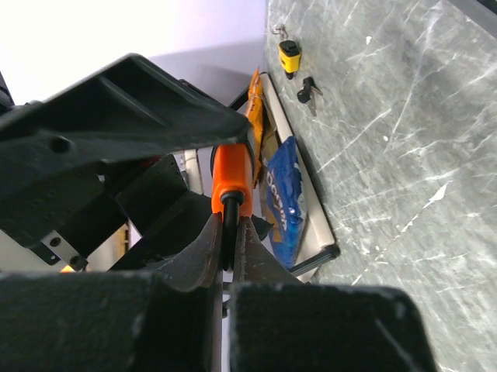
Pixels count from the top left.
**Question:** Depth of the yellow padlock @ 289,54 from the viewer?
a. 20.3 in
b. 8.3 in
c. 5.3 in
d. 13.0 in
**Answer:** a

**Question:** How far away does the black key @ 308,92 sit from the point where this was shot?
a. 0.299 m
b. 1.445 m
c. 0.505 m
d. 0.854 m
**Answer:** c

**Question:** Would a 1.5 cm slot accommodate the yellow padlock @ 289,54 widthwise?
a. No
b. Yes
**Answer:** a

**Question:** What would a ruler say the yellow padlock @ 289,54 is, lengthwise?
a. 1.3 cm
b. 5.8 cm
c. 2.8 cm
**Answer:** b

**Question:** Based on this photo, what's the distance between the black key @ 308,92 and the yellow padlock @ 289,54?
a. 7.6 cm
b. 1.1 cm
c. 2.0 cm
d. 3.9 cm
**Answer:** a

